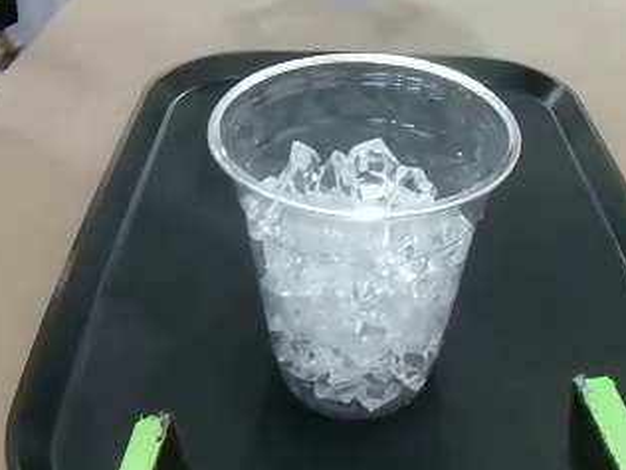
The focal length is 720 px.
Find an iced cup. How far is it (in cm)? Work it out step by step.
Location: (363, 161)
Opposite edges: (338, 56), (433, 361)
Span in the image = sqrt((433 - 338)**2 + (361 - 56)**2) = 319 px
Actual span ~ 11.1 cm
Depth = focal length * actual span / span in the image = 720 * 11.1 / 319 = 25.1 cm
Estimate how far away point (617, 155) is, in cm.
40.7
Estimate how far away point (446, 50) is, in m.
0.508
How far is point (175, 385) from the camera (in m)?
0.260
